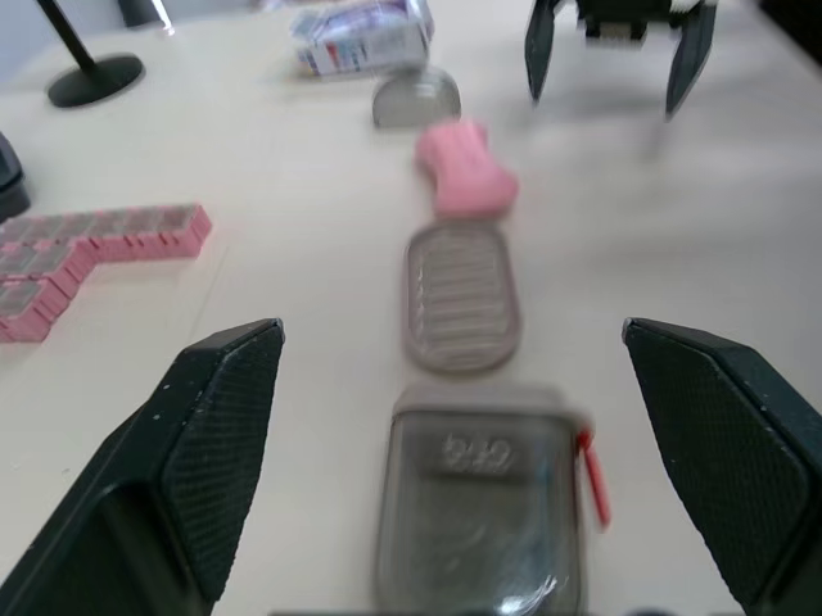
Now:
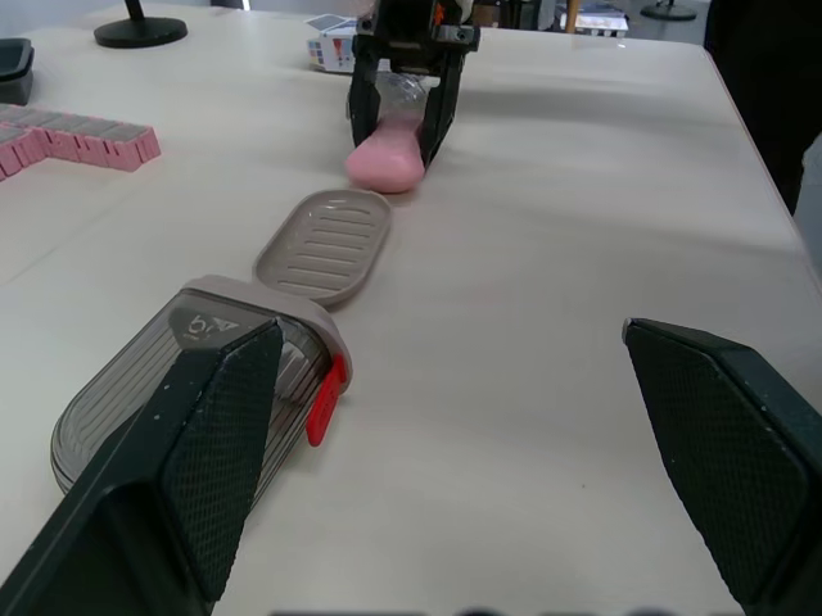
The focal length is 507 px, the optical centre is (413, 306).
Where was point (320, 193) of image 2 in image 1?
[418, 234]
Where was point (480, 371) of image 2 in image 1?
hidden
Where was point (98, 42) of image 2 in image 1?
[55, 104]
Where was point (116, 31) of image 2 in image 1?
[72, 88]
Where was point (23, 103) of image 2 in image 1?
[27, 207]
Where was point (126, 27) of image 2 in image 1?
[81, 80]
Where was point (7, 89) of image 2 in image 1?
[10, 198]
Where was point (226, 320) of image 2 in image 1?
[474, 430]
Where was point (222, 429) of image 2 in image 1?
on the gripper
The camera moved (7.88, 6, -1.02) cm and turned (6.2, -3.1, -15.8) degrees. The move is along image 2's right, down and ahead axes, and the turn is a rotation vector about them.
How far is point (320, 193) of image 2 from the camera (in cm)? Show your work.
Match in image 1: (418, 234)
Lens distortion: small
Without the rotation = (418, 234) rotated by (-6.2, 3.1, 15.8) degrees = (457, 296)
Shift in x = 457 - 320 = 137 px
Pixels from centre = 457 - 413 = 44 px
Depth = (focal length * move right - pixels from centre * move ahead) / shift = (507 * 7.88 - 44 * (-1.02)) / 137 = (3995.16 - (-44.88)) / 137 = 4040.04 / 137 = 29.5 cm
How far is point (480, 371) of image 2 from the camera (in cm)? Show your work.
Match in image 1: hidden, so can't triangulate
Depth: about 20.0 cm
